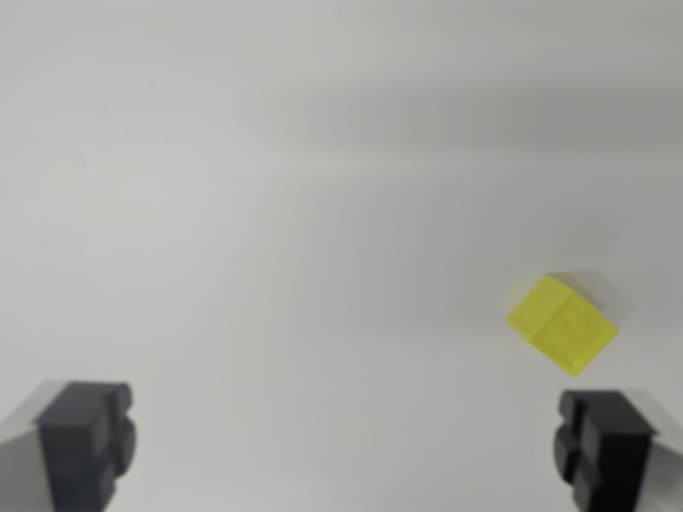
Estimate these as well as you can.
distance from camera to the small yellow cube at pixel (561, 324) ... 0.435 m
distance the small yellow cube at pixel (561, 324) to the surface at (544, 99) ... 0.184 m
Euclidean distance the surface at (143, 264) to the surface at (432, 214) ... 0.251 m
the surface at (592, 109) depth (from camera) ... 0.448 m
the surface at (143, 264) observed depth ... 0.463 m
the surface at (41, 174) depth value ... 0.443 m
